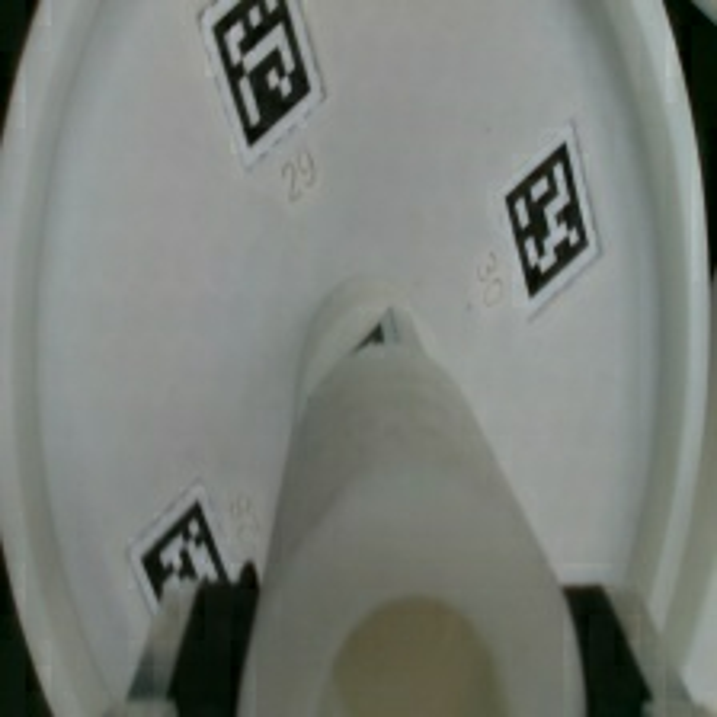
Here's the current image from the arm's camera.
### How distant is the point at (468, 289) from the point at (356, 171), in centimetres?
Straight line: 4.1 centimetres.

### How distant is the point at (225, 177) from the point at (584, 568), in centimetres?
Straight line: 13.7 centimetres.

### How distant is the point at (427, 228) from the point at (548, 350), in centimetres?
Straight line: 4.6 centimetres.

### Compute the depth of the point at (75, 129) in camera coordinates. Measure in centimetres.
The depth is 13.9 centimetres.

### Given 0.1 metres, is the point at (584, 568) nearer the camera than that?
no

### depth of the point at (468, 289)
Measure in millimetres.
Its depth is about 158 millimetres.

